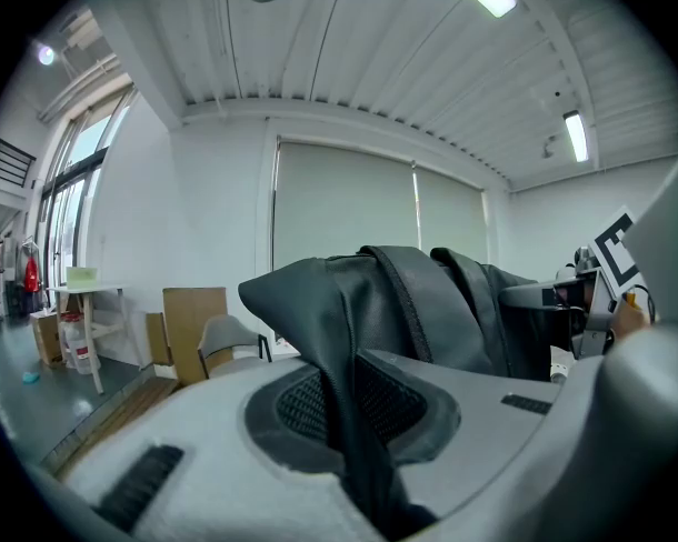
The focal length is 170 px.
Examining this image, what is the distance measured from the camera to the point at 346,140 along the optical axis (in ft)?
5.106

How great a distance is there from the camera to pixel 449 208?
208.4 cm

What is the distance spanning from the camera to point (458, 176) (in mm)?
2040

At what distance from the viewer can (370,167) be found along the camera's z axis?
1.773 meters

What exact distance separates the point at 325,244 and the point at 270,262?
0.560 meters

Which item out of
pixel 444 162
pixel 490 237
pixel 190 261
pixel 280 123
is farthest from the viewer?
pixel 490 237

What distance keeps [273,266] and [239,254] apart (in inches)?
13.59

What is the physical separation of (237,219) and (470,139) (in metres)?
3.034

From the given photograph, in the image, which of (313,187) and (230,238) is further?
(313,187)

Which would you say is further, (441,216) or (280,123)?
(441,216)

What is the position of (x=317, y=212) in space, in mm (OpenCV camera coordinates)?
(-223, -595, 1643)

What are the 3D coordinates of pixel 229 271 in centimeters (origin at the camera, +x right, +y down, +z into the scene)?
(-91.7, 0.5, 126.9)

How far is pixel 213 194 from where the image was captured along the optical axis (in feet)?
4.010

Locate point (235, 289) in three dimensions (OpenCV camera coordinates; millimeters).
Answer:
(-871, 154, 1279)

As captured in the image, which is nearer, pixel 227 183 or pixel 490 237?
pixel 227 183

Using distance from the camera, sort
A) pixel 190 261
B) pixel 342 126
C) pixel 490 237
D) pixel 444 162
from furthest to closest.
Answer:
pixel 490 237, pixel 444 162, pixel 342 126, pixel 190 261

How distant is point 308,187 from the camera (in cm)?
161.1

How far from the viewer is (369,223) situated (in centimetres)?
178.3

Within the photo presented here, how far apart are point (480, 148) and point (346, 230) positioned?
8.120ft

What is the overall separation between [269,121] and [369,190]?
1.317m

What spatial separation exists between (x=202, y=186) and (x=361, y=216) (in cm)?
160.3

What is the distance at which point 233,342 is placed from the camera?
1191 millimetres

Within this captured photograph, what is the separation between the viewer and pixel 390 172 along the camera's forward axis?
6.028 ft
